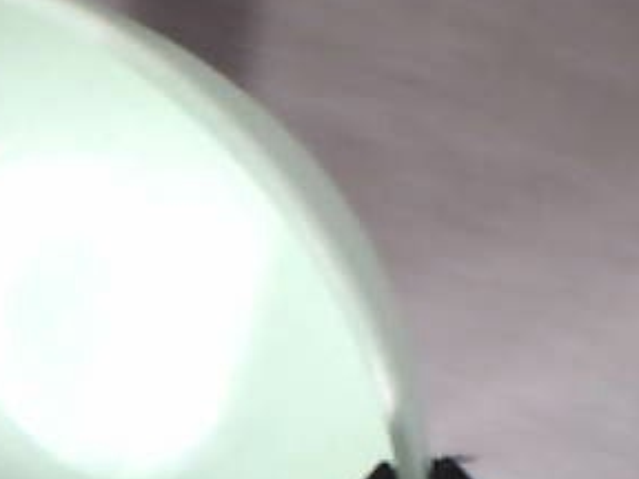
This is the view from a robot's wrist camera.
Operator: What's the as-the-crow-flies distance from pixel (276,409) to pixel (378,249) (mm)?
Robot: 84 mm
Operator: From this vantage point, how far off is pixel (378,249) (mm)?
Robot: 238 mm
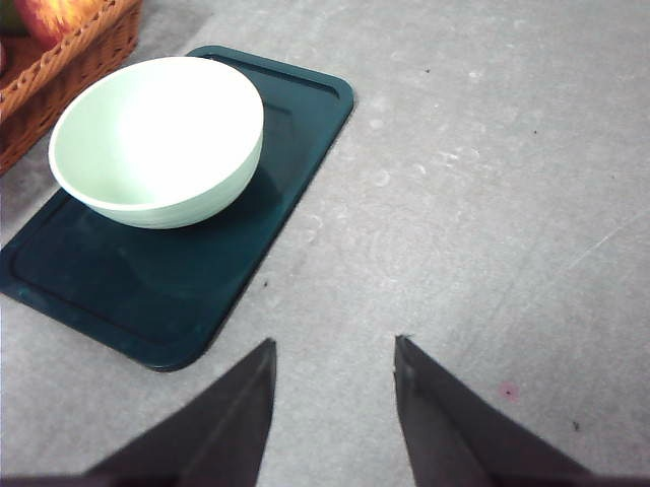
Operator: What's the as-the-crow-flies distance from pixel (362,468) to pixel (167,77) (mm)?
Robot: 282 mm
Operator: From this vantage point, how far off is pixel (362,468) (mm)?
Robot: 241 mm
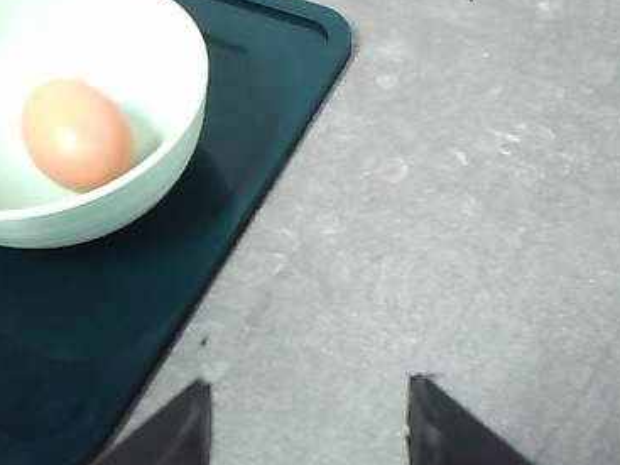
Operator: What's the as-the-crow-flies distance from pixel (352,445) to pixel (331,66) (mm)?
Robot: 186 mm
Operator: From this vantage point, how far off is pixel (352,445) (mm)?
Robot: 280 mm
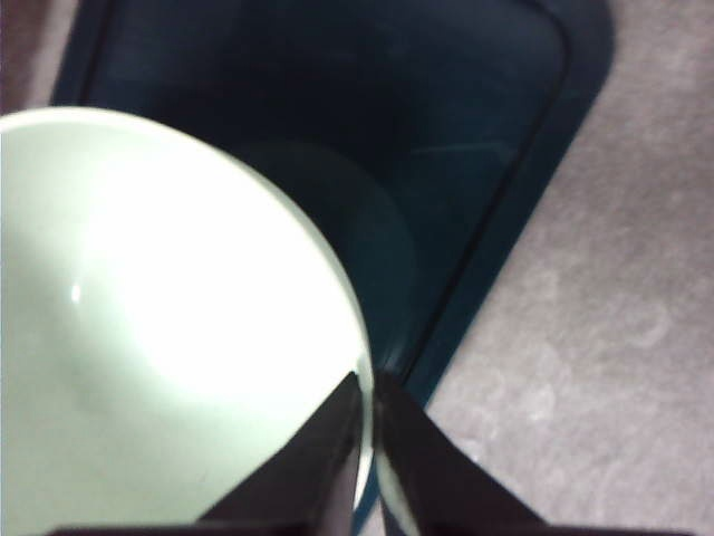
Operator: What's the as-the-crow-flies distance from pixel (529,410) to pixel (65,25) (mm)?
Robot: 202 mm
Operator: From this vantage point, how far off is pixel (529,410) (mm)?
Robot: 168 mm
